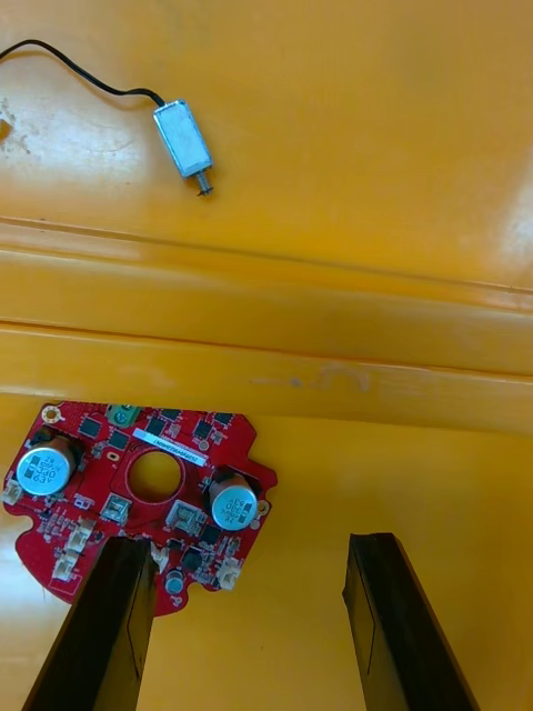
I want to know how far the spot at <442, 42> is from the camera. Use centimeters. Looks like 14.6 centimeters.
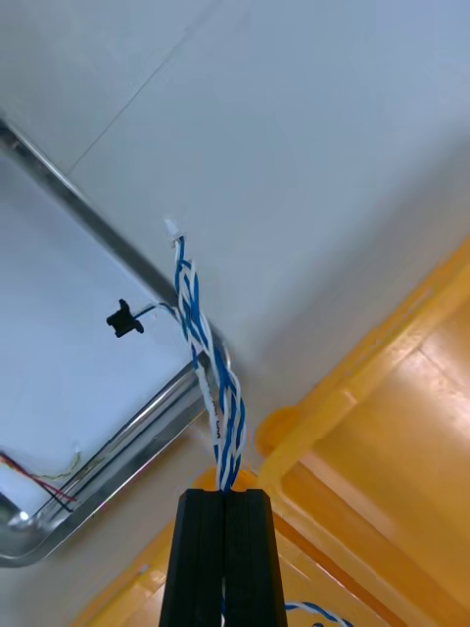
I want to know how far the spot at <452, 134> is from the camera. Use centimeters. Looks like 28.2 centimeters.
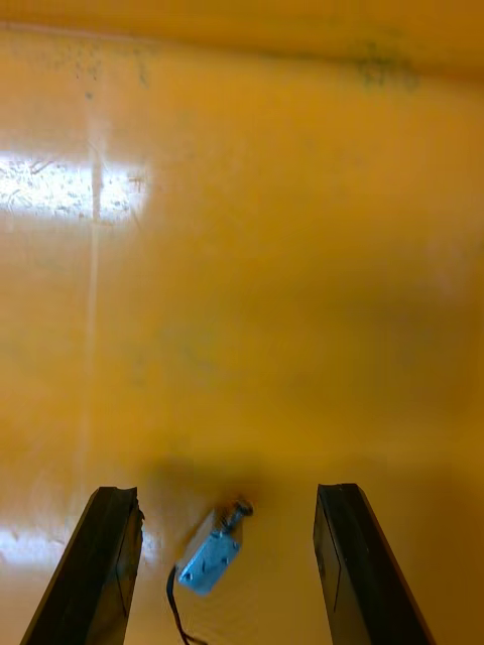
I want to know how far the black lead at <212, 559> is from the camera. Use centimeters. Looks like 11.7 centimeters.
